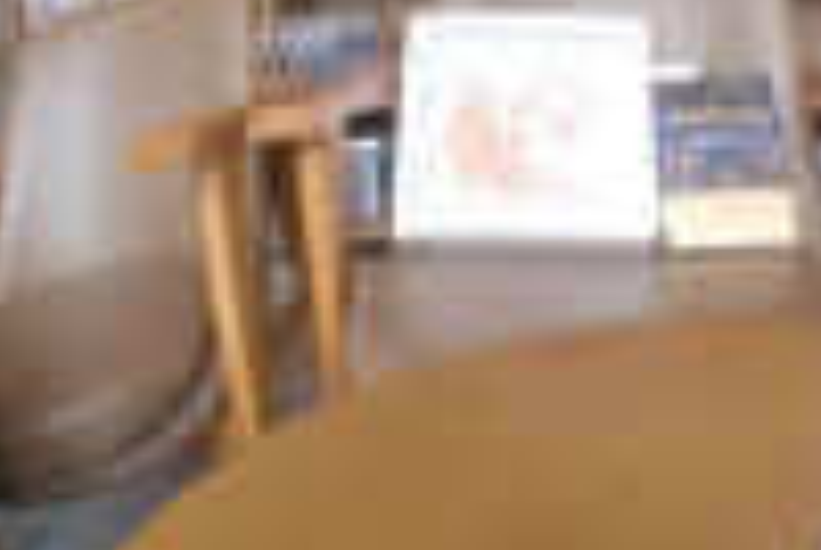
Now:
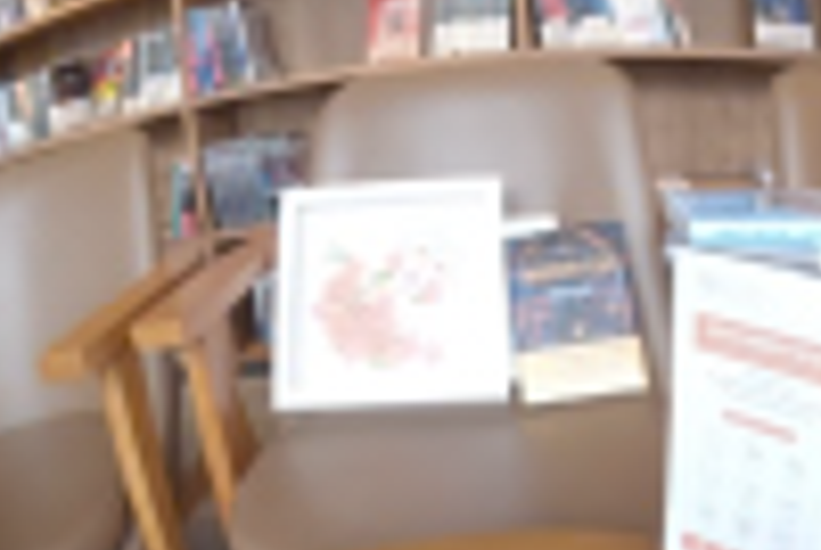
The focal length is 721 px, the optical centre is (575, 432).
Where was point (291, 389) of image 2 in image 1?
[411, 216]
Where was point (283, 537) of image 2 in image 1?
[413, 354]
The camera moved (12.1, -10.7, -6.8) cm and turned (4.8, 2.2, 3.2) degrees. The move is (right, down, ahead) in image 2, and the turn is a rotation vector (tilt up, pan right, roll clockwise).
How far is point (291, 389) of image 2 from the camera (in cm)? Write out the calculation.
In image 1: (411, 216)
Lens distortion: too large to triangulate
Depth: about 81.3 cm
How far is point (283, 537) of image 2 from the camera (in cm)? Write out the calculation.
In image 1: (413, 354)
Lens distortion: too large to triangulate
Depth: about 63.8 cm
